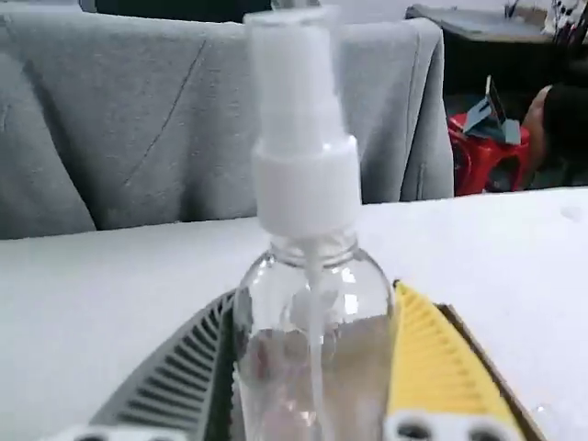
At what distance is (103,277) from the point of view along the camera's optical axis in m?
0.38

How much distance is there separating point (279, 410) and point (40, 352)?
266 mm

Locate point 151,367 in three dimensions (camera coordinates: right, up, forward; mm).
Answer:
(-32, -32, 93)

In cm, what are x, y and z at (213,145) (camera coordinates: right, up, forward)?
(-8.3, 7.8, 42.3)

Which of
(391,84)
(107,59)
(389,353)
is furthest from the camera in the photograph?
(391,84)

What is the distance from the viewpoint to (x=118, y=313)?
0.34m

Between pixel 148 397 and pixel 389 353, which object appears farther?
pixel 389 353

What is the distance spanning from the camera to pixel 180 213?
45.9 cm

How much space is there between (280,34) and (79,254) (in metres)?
0.39

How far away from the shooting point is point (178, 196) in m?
0.45

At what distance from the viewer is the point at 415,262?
0.44 m

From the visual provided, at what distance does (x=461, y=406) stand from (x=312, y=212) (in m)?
0.05

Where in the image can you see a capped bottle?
[308,322]

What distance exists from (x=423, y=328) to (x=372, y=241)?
0.36 m

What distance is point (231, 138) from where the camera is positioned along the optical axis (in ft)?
1.39

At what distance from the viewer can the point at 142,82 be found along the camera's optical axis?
0.39 meters

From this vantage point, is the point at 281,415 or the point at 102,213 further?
the point at 102,213

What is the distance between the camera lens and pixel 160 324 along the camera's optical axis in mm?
334
